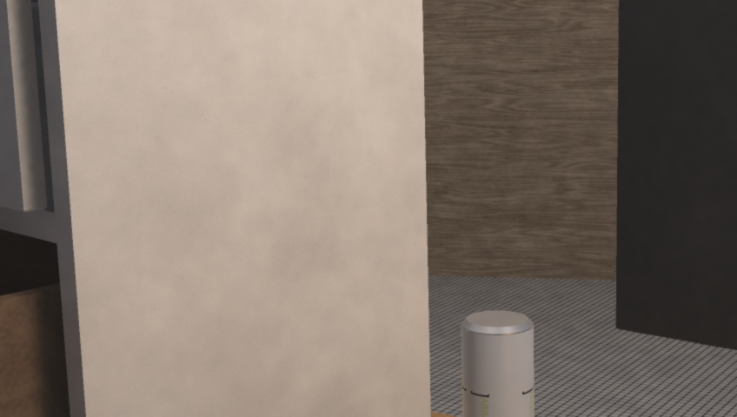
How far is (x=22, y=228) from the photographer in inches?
22.97

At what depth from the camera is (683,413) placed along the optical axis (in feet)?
9.234

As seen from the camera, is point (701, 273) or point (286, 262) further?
point (701, 273)

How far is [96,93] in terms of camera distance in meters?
0.550

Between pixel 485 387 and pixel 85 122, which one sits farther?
pixel 485 387

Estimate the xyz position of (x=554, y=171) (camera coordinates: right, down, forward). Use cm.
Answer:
(62.4, -12.4, 404.4)

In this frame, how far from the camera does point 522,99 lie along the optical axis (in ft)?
13.203

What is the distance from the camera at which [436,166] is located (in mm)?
4133

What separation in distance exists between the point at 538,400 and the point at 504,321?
2.109 meters

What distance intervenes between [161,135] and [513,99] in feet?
11.545

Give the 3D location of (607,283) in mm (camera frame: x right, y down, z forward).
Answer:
(799, 251, 4028)

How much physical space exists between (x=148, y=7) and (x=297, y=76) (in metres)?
0.099

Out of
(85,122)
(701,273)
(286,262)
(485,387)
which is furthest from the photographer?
(485,387)

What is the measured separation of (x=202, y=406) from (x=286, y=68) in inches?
7.03

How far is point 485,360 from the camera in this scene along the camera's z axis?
2.854ft

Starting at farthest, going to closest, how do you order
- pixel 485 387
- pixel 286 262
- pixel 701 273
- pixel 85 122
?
1. pixel 485 387
2. pixel 701 273
3. pixel 286 262
4. pixel 85 122

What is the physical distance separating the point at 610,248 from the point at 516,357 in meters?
3.256

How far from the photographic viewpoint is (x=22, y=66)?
546 mm

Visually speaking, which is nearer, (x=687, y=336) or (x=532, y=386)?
(x=687, y=336)

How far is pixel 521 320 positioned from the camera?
0.883 m

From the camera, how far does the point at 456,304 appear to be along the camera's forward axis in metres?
3.823

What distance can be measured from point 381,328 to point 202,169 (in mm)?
163

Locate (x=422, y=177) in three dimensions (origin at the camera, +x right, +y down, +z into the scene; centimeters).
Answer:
(3.2, -1.8, 70.9)
